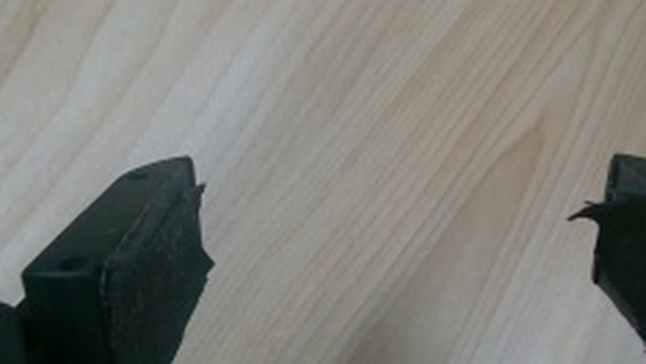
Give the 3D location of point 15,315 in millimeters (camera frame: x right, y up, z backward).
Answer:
(-36, -16, -73)

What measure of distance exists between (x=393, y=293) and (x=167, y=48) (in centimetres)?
9.4

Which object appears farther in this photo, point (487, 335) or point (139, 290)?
point (487, 335)

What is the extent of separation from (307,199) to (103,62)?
0.225 feet

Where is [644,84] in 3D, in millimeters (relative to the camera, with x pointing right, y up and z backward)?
(104, 32, -189)

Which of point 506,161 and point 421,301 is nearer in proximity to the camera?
point 421,301

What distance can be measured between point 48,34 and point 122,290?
4.84 inches

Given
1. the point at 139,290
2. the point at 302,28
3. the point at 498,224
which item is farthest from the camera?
the point at 302,28

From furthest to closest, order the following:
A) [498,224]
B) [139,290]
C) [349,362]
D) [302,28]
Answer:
[302,28], [498,224], [349,362], [139,290]

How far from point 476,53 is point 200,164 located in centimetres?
9.2

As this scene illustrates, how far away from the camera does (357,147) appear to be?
16.5 cm

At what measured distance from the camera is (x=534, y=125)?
0.176m

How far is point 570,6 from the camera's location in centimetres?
20.2

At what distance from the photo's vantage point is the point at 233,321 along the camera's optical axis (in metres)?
0.139

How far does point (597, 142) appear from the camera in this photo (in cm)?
17.6

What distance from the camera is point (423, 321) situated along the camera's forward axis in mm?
144

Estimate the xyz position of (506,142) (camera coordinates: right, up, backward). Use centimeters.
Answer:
(5.3, 1.2, -17.2)

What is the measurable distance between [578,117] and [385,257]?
0.259 feet

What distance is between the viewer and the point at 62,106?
162 mm

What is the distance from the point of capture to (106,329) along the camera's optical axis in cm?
7.2

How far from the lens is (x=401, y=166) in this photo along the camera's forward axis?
16.4 centimetres

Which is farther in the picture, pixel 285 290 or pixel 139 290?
pixel 285 290
